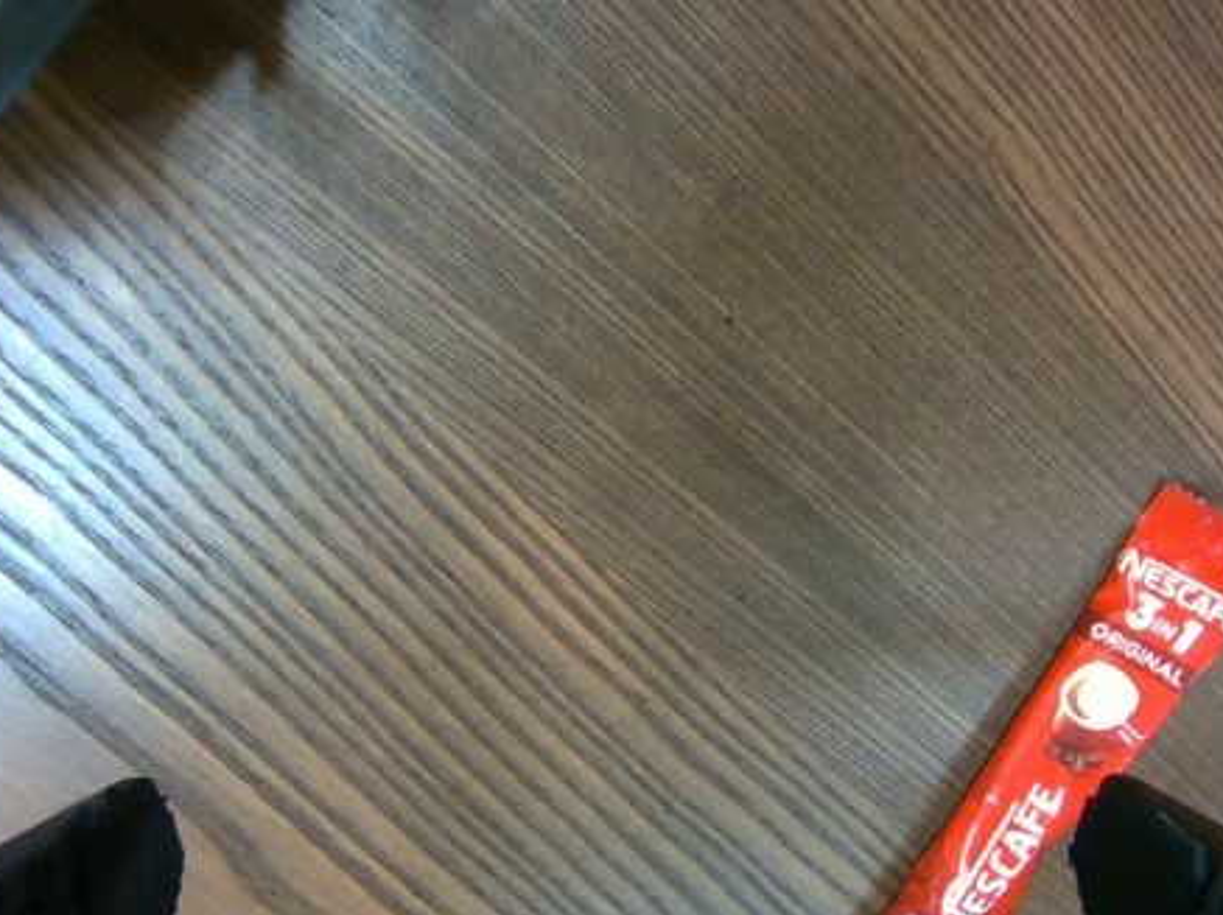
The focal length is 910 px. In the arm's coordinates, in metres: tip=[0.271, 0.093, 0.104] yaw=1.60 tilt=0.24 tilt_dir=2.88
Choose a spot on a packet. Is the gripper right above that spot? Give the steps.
Packet: at (1199, 569)
Going straight down, the gripper lands at: (593, 536)
Error right in the image ≈ 0.145 m
Error up in the image ≈ -0.006 m
Image right, in the arm's axes = (cos(yaw), sin(yaw)) = (cos(1.60), sin(1.60)) = (-0.029, 1.000)
Image up, in the arm's axes = (-sin(yaw), cos(yaw)) = (-1.000, -0.029)
Move = error right * image right + error up * image up = 0.145 * (-0.029, 1.000) + (-0.006) * (-1.000, -0.029) = (0.002, 0.145) m
Goal = tip + move = (0.271, 0.093) + (0.002, 0.145) = (0.273, 0.238) m
Length of the move = sqrt(0.002^2 + 0.145^2) = 0.145 m
Lined up (within 0.02 m)? 0.145 >= 0.02, so no
